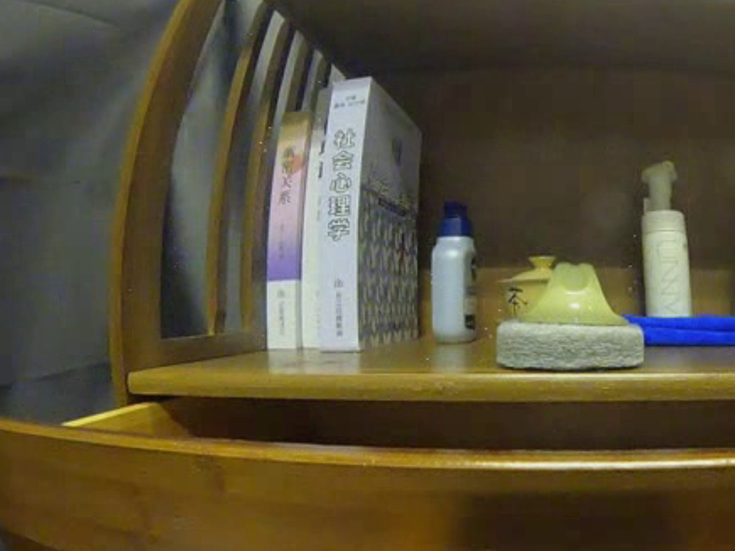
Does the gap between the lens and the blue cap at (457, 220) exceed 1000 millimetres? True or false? false
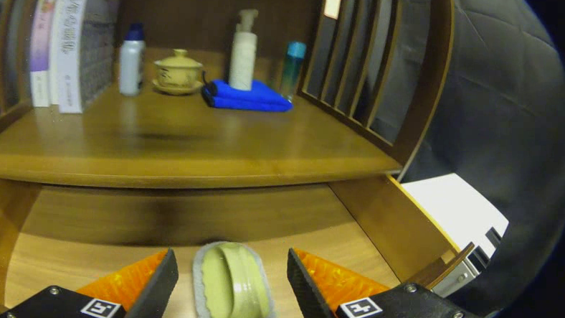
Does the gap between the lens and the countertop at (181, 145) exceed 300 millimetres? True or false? false
